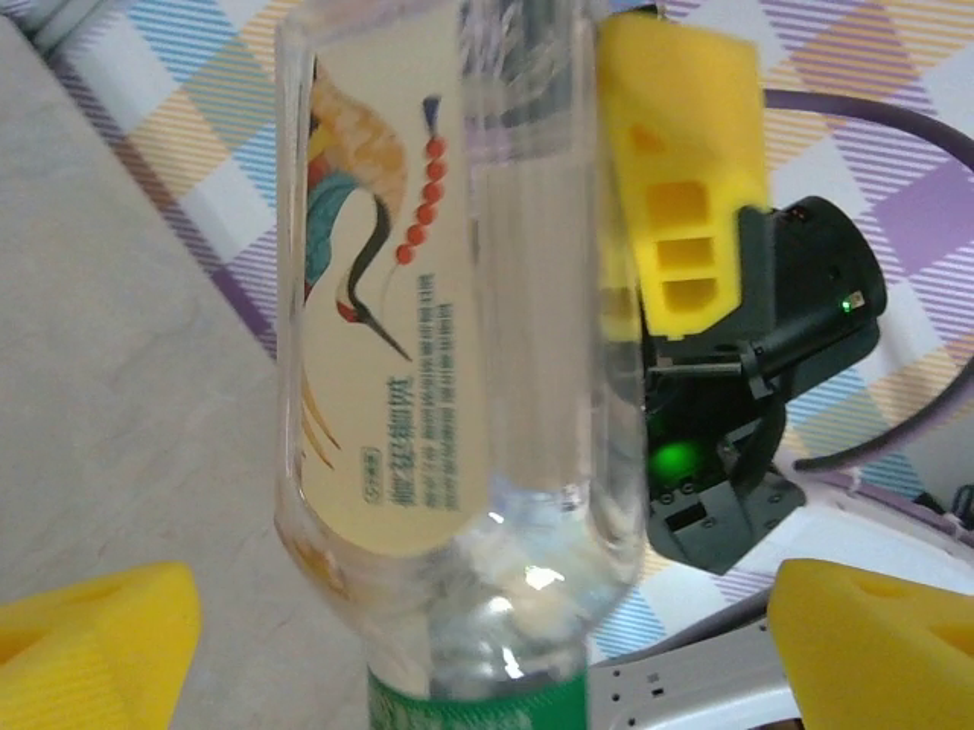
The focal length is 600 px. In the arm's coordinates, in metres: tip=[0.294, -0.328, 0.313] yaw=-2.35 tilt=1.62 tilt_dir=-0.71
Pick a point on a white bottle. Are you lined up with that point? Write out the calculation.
White bottle: pixel (461, 487)
Going straight down, the gripper lands at: (483, 592)
Gap right in the image: about -0.019 m
Gap up in the image: about -0.005 m (as if seen from straight overhead; perspective puts the point's pixel above the landing spot)
Image right, in the arm's axes = (cos(yaw), sin(yaw)) = (cos(-2.35), sin(-2.35)) = (-0.703, -0.711)
Image up, in the arm's axes = (-sin(yaw), cos(yaw)) = (0.711, -0.703)
Move = gap right * image right + gap up * image up = -0.019 * (-0.703, -0.711) + (-0.005) * (0.711, -0.703) = (0.010, 0.017) m
Target = tip + move = (0.294, -0.328) + (0.010, 0.017) = (0.304, -0.311) m
Length of the move = sqrt(0.010^2 + 0.017^2) = 0.01972 m
Lined up (within 0.02 m)? 0.01972 < 0.02, so yes
